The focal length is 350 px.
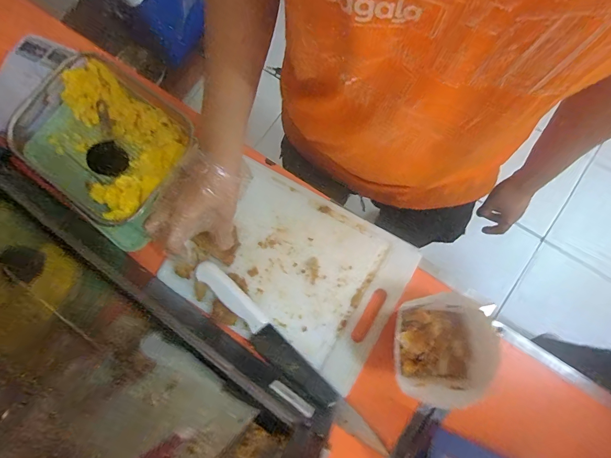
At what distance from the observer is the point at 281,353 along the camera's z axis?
508 millimetres

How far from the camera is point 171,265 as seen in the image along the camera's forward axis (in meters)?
0.581

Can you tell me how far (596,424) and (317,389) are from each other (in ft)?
1.423

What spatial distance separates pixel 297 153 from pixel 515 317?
0.653 metres

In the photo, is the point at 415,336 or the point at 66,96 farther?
the point at 66,96

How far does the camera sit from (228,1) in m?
0.392

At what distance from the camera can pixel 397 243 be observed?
1.721 feet

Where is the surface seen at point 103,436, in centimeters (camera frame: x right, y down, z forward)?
(-26.4, 27.4, 47.9)

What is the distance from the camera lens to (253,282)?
0.545 metres

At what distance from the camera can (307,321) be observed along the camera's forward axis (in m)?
0.518

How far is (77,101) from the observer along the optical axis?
629 mm

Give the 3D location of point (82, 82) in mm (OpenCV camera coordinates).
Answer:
(-379, -250, 626)

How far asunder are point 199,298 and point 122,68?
419 millimetres

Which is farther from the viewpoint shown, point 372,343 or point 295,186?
point 295,186

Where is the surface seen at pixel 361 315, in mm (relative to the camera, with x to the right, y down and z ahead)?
(85, 129, 512)

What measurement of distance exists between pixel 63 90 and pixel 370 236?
1.917 feet

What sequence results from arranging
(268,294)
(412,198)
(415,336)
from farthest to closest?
(412,198), (268,294), (415,336)

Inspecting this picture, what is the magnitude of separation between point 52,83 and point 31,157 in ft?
0.431

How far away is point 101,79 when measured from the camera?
62.1cm

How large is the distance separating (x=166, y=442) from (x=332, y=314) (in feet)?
0.910

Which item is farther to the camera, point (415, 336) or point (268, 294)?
point (268, 294)

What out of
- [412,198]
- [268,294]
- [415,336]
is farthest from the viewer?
[412,198]

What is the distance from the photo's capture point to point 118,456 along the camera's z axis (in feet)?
1.530
